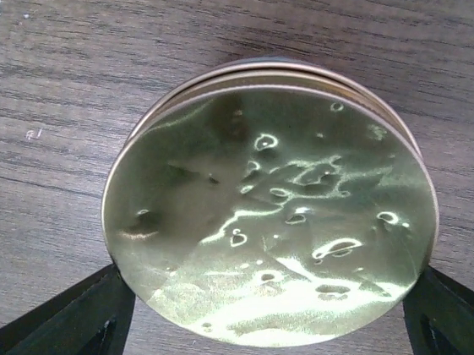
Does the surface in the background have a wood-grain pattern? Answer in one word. Yes
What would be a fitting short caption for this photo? Dented shiny metallic disc above a wooden surface
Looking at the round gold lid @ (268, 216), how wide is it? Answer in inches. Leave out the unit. 3.1
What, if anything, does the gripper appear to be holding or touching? It appears to be holding a round, shiny, gold-green object between its two dark fingers.
